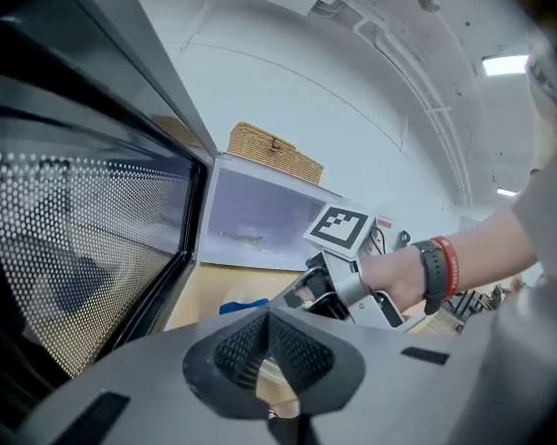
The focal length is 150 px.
> Tell me the distance from the viewpoint to the spot at pixel (398, 160).
1.656 m.
> Tell me the distance from the viewpoint to the spot at pixel (276, 108).
1.095 m.
> Tell me the distance from the viewpoint to the spot at pixel (242, 229).
0.574 m.
> Tell me the distance from the viewpoint to the spot at pixel (298, 356).
0.067 m.
